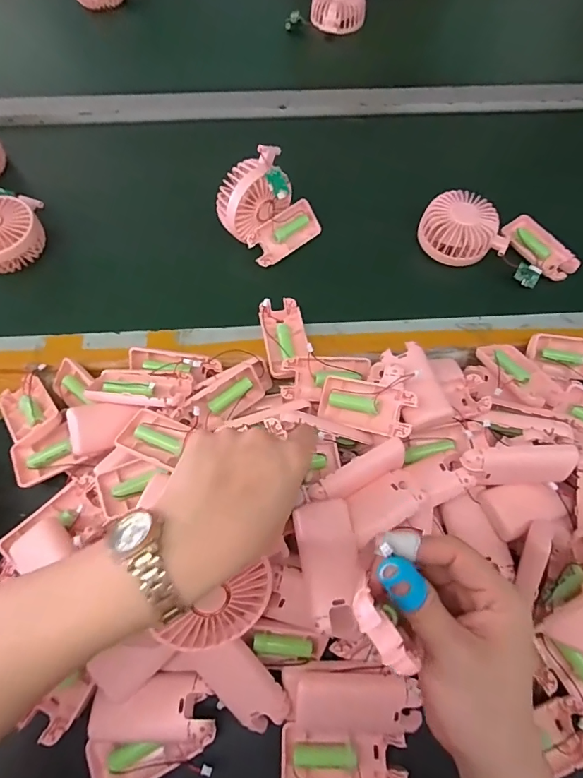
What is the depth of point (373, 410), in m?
0.399
